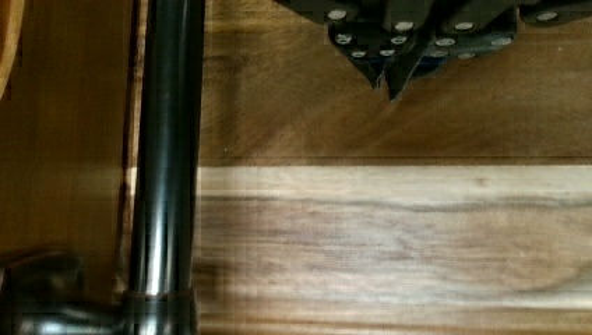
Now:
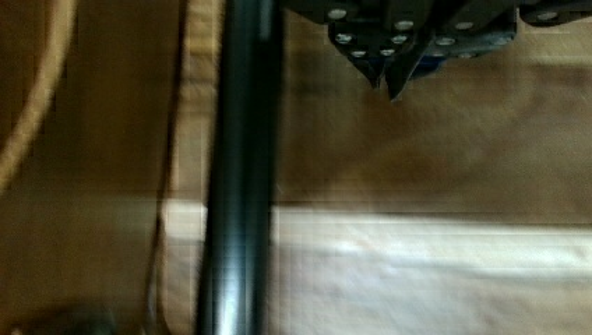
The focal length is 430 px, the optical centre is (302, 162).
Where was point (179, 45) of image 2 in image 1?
[133, 33]
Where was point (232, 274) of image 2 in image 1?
[158, 217]
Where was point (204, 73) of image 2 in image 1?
hidden
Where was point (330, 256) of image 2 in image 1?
[269, 206]
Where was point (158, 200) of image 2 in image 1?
[123, 167]
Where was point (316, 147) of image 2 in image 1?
[254, 114]
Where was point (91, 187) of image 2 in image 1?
[50, 157]
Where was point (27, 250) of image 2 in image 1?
out of view
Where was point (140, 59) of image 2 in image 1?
[90, 47]
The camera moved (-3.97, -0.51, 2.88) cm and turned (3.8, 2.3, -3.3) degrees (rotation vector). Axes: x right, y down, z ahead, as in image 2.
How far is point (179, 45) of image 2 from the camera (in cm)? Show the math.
Same point in image 1: (133, 33)
Lens distortion: small
With the camera's turn undone = (133, 33) rotated by (-3.8, -2.3, 3.3) degrees = (123, 52)
Disparity in x = 123 − 179 = -56 px
Pixels from centre = 123 − 302 = -179 px
Depth = (focal length × move right − pixels from centre × move ahead) / disparity = (430 × (-3.97) − (-179) × 2.88) / (-56) = (-1707.1 − (-515.52)) / (-56) = -1191.58 / (-56) = 21.3 cm
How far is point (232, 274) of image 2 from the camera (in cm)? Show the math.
Same point in image 1: (158, 217)
Lens distortion: small
With the camera's turn undone = (158, 217) rotated by (-3.8, -2.3, 3.3) degrees = (133, 238)
Disparity in x = 133 − 232 = -99 px
Pixels from centre = 133 − 302 = -169 px
Depth = (focal length × move right − pixels from centre × move ahead) / disparity = (430 × (-3.97) − (-169) × 2.88) / (-99) = (-1707.1 − (-486.72)) / (-99) = -1220.38 / (-99) = 12.3 cm
